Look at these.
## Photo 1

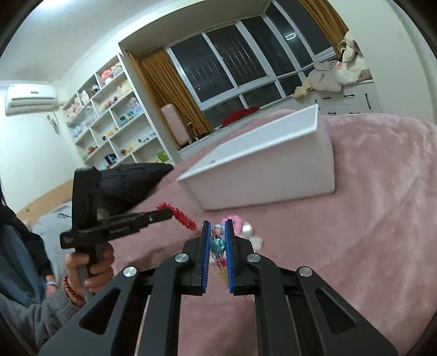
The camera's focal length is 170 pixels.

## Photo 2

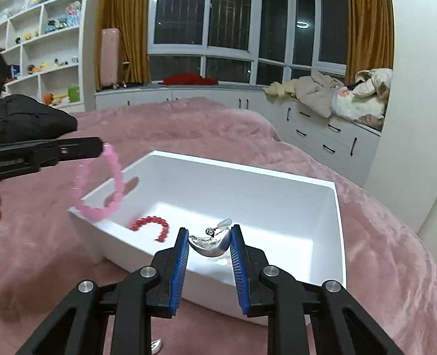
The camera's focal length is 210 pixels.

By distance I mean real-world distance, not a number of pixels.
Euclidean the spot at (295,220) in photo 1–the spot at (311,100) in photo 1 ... 1.98 meters
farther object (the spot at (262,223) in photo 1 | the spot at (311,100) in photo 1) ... the spot at (311,100) in photo 1
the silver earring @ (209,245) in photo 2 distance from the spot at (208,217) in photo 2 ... 0.22 meters
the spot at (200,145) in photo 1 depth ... 1.98 meters
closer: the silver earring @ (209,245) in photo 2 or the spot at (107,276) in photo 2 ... the silver earring @ (209,245) in photo 2
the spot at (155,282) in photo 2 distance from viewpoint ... 0.07 meters
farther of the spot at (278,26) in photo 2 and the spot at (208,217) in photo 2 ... the spot at (278,26) in photo 2
